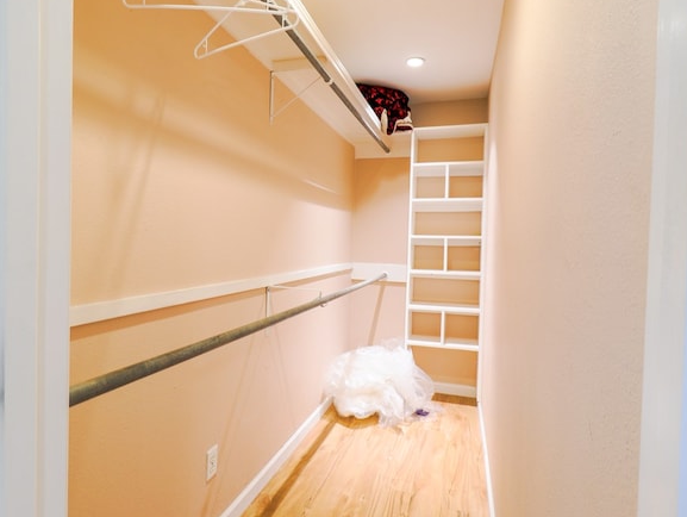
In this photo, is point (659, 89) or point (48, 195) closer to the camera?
point (659, 89)

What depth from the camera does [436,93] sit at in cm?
316

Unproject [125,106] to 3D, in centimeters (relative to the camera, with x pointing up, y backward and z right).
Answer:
(45, -111, -64)

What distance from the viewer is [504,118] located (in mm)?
1836

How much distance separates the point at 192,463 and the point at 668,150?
165 centimetres

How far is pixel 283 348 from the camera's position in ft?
7.20

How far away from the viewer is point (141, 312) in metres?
1.19

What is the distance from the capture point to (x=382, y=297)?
3520 mm

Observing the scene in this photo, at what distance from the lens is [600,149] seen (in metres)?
0.55

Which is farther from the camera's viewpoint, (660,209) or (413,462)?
(413,462)

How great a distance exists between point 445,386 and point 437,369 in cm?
15

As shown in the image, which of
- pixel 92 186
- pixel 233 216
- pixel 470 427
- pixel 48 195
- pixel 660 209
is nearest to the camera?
pixel 660 209

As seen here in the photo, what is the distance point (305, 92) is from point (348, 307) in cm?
193

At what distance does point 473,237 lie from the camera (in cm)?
305

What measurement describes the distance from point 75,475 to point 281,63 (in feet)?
5.91

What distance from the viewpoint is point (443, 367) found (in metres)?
3.42

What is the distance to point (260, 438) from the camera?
77.4 inches

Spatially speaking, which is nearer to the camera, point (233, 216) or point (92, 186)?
point (92, 186)

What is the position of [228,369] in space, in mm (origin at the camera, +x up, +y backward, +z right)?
(-480, -1655, -499)

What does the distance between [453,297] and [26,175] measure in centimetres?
321

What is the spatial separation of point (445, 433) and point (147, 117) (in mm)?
2564

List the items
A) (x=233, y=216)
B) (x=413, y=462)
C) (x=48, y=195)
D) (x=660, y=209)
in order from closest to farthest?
(x=660, y=209), (x=48, y=195), (x=233, y=216), (x=413, y=462)

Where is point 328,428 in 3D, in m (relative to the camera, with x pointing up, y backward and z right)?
(-1.17, -2.67, -0.11)
